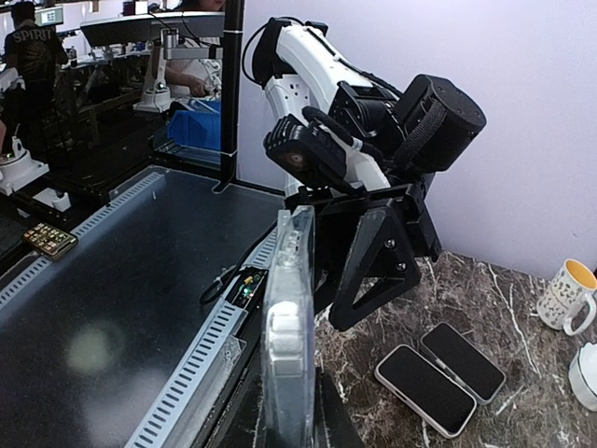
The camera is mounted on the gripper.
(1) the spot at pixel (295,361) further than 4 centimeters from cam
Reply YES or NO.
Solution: YES
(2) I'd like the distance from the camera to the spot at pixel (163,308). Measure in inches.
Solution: The distance between the lens and the spot at pixel (163,308) is 17.6 inches.
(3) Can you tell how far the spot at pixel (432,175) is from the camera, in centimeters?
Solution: The spot at pixel (432,175) sits 28.0 centimeters from the camera.
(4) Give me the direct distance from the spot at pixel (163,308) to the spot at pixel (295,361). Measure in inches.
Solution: The straight-line distance between the spot at pixel (163,308) and the spot at pixel (295,361) is 17.3 inches.
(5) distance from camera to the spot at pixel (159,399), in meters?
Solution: The estimated depth of the spot at pixel (159,399) from the camera is 0.332 meters.
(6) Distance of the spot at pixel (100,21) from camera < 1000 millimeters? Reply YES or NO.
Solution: YES
